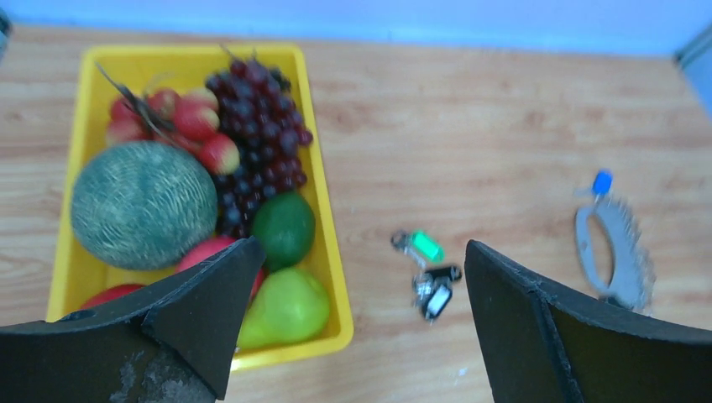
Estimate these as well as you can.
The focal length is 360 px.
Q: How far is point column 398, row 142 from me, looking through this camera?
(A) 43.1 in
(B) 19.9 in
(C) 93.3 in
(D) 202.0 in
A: B
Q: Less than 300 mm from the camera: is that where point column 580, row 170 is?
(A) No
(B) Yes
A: A
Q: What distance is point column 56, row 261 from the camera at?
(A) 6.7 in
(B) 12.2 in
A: B
